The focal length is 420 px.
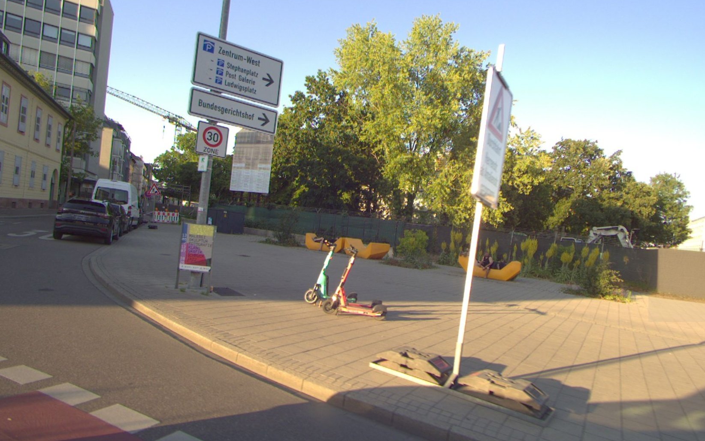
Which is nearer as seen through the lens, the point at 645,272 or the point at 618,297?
the point at 618,297

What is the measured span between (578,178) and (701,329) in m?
73.7

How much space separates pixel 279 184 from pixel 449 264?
45843mm

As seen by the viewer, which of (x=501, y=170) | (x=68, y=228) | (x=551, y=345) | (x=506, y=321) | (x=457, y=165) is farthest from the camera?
(x=457, y=165)

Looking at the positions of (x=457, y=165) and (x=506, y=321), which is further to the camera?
(x=457, y=165)

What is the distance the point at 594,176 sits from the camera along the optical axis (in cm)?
7650

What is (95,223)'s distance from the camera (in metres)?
14.5

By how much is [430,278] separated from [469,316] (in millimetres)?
7859

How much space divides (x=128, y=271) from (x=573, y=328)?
32.8ft

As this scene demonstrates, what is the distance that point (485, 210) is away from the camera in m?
38.9

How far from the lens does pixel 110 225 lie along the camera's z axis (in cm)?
1479

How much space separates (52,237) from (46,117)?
28281 millimetres

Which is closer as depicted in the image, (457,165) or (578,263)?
(578,263)

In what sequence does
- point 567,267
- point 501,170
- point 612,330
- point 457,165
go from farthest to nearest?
1. point 457,165
2. point 567,267
3. point 612,330
4. point 501,170

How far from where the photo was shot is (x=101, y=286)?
782cm

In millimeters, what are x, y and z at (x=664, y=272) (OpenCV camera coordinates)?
(16422, 2638, 21912)

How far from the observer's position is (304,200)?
4632 centimetres

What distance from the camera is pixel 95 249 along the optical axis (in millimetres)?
13114

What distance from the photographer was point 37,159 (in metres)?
35.3

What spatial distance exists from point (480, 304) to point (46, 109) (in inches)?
1595

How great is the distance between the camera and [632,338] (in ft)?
30.0

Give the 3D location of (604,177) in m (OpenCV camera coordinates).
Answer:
(46.07, -7.60, 77.11)

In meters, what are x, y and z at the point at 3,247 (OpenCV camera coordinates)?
(-8.72, 0.66, 10.68)
